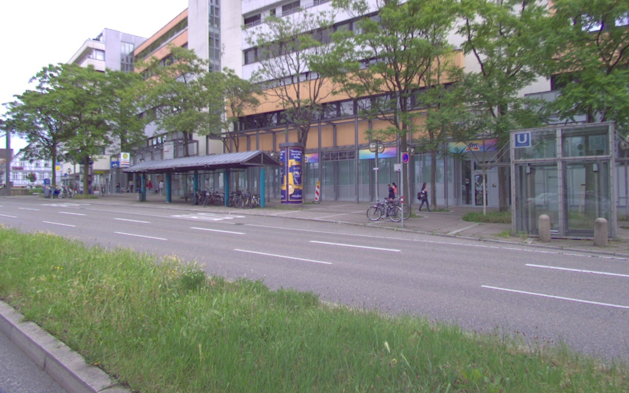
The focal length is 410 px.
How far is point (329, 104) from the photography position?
117ft

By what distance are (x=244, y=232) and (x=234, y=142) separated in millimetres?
27108

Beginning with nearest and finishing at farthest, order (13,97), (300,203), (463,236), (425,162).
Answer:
1. (463,236)
2. (300,203)
3. (425,162)
4. (13,97)

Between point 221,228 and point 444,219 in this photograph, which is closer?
point 221,228

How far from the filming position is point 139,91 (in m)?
34.6

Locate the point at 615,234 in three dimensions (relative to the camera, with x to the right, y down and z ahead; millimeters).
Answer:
(8847, 1074, 12210)

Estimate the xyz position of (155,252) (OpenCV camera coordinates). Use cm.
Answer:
(-375, 128, 982)

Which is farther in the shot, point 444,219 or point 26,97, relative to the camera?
point 26,97

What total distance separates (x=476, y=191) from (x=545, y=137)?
1326cm

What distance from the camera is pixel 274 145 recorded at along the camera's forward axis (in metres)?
38.4

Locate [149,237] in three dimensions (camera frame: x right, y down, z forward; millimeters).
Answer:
(-5305, 1289, 13393)

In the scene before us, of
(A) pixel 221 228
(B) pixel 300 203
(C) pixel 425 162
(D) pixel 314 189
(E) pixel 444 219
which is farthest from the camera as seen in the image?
(D) pixel 314 189

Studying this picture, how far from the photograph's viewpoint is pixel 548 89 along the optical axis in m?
27.8

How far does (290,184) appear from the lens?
86.7ft

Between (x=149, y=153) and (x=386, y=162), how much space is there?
1431 inches

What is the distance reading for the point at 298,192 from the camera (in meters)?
26.6

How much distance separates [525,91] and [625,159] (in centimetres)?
1774

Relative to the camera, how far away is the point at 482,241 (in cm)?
1343

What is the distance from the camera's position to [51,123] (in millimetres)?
40681

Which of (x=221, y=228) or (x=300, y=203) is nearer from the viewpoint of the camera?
(x=221, y=228)

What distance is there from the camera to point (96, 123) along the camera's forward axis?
3867 centimetres

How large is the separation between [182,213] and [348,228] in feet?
43.8

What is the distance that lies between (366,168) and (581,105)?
1864 centimetres
